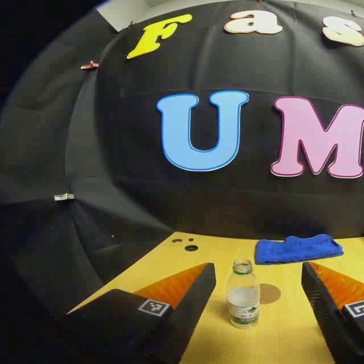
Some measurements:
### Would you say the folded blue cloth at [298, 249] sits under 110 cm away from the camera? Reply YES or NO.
YES

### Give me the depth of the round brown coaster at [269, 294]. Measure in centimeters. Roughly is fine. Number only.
37

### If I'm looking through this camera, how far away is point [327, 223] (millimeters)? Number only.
517

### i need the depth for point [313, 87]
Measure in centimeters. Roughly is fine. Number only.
44

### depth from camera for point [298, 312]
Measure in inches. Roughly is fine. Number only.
10

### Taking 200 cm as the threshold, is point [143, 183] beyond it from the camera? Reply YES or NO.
NO

